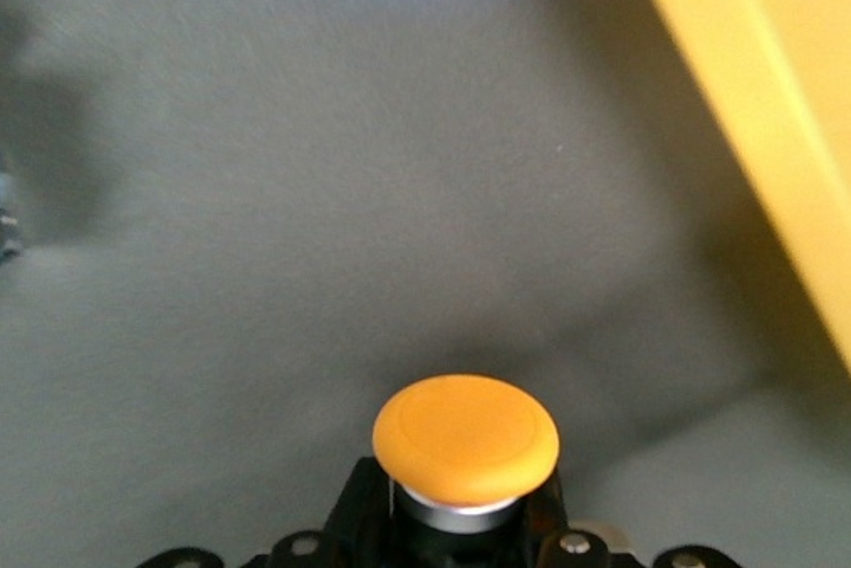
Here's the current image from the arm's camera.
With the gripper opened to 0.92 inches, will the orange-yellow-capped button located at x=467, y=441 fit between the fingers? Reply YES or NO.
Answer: NO
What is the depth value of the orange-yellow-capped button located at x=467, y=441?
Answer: 5.3 inches
